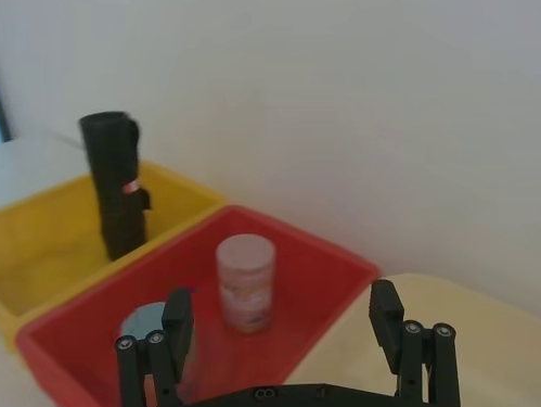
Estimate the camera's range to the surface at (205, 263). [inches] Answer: roughly 16.8in
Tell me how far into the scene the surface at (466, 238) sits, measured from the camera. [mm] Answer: roughly 380mm
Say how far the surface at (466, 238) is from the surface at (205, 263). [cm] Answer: roughly 24.7cm
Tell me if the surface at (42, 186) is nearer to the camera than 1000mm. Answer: yes
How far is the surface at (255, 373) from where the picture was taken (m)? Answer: roughly 0.351m
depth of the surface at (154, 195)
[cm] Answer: roughly 50.7cm
